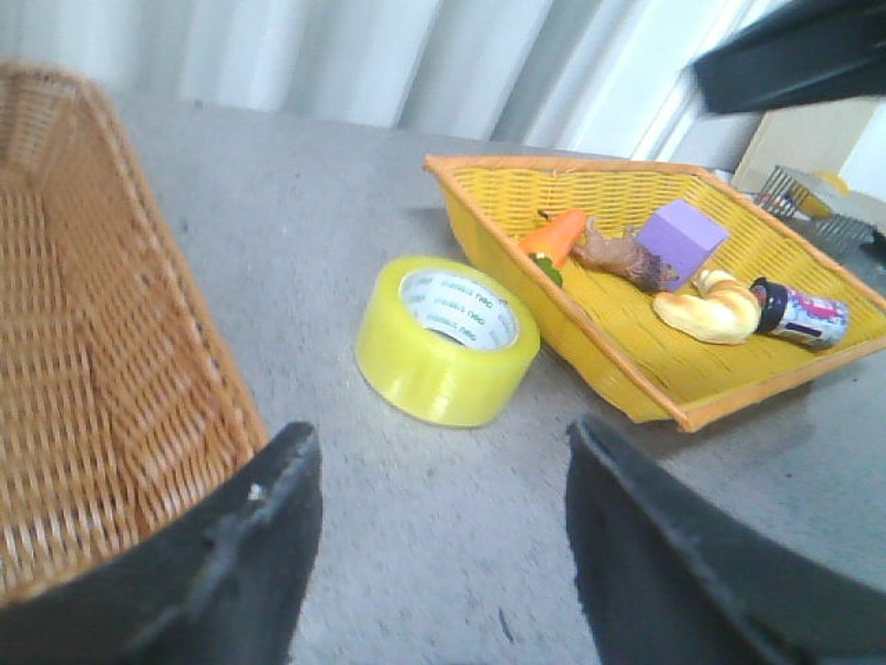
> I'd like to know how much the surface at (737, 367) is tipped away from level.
3 deg.
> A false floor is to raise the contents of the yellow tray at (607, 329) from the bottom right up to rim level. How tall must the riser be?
6.4 cm.
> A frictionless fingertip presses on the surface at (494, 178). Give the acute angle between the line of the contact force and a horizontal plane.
26 deg.
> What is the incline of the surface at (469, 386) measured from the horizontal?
85 deg.
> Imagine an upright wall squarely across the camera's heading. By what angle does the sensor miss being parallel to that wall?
37 deg.
